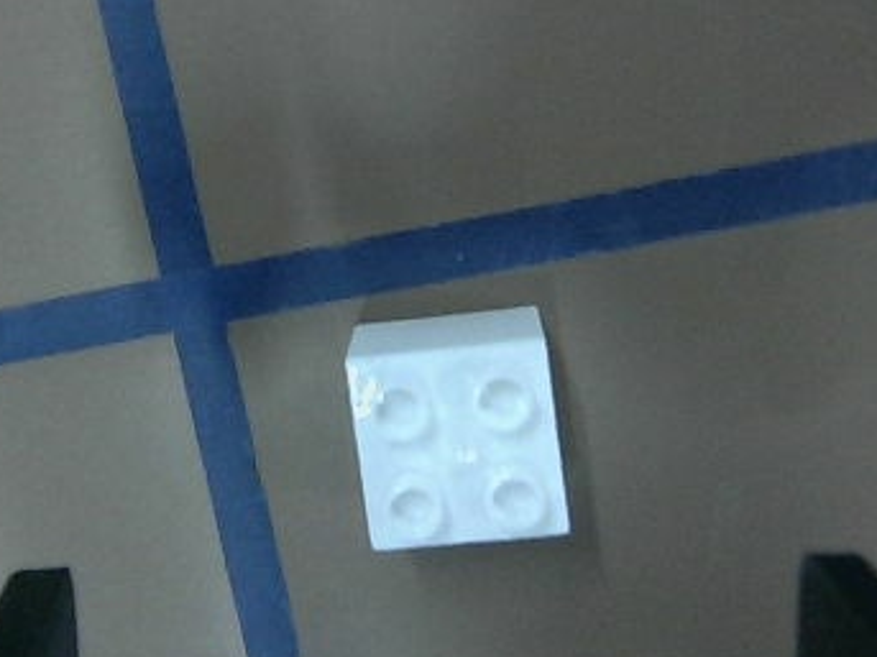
(1) Please work out how wide the block is. Use meters.
Solution: 0.030
(2) What's the z-distance of the block from the camera, in meters?
Solution: 0.178
